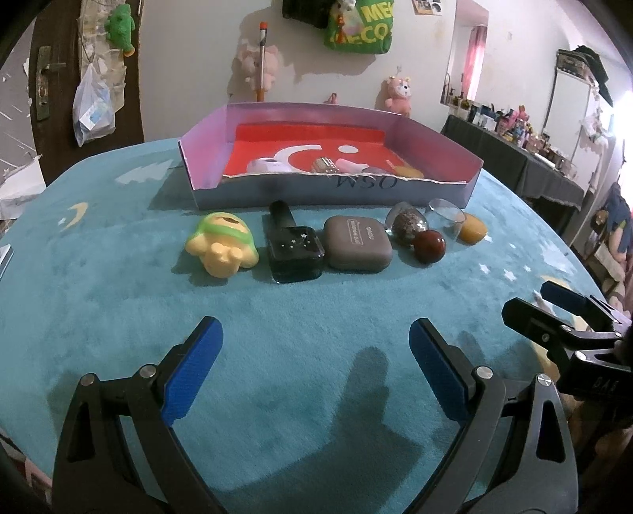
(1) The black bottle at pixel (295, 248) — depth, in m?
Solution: 0.153 m
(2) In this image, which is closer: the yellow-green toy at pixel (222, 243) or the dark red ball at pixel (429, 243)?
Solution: the yellow-green toy
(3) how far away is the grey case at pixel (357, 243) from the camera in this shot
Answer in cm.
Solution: 16.5 cm
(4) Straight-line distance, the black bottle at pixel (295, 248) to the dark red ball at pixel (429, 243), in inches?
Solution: 4.0 in
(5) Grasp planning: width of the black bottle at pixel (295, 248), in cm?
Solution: 3.3 cm
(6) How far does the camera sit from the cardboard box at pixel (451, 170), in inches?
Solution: 11.1 in
